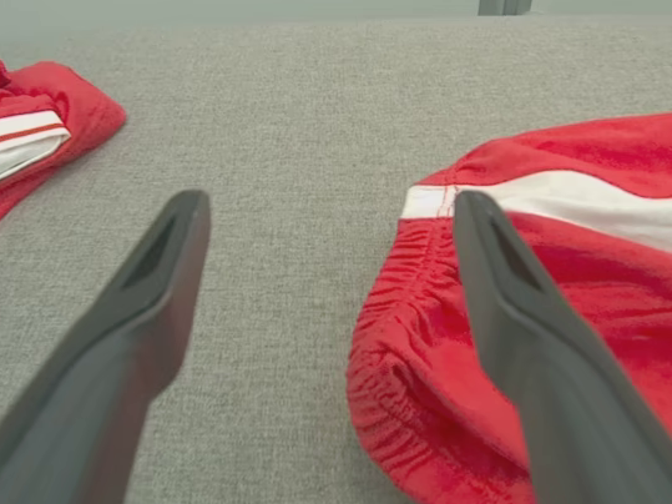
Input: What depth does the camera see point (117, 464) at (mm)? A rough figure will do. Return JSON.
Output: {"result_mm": 73}
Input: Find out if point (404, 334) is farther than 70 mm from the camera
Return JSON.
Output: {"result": true}
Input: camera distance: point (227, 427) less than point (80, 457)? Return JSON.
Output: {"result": false}
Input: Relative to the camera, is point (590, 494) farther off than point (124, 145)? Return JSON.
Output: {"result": false}
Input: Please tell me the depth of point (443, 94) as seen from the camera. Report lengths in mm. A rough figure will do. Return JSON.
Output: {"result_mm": 334}
